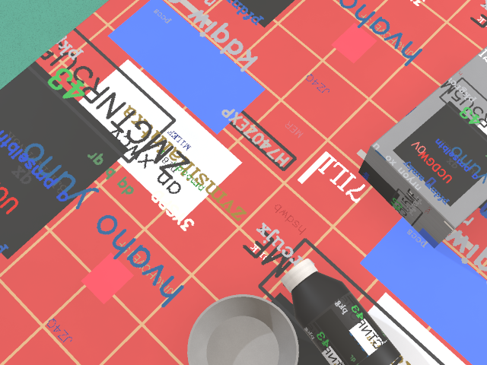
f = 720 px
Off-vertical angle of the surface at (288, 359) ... 35 degrees
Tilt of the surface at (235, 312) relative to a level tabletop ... 51 degrees
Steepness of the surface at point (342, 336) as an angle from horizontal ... 19 degrees
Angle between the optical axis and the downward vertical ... 20 degrees
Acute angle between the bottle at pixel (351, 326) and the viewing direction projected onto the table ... 39 degrees
